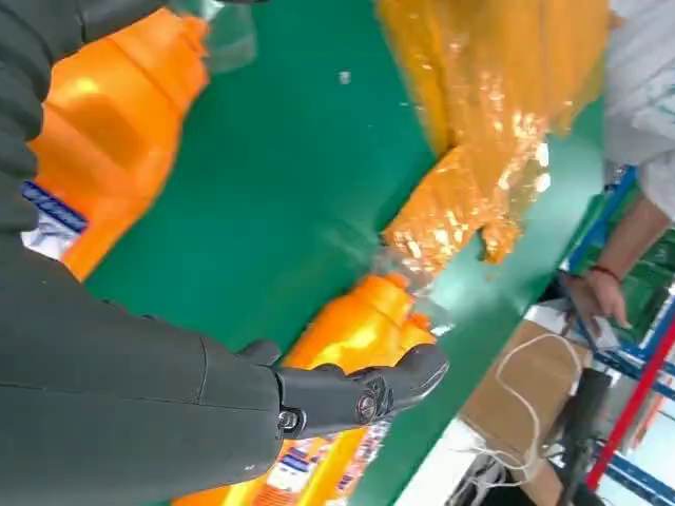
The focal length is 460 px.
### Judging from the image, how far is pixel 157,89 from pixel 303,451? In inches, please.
11.1 in.

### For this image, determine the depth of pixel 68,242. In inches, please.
7.3 in.

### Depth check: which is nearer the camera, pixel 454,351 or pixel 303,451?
Pixel 303,451.

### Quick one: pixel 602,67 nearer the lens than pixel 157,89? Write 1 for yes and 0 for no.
0

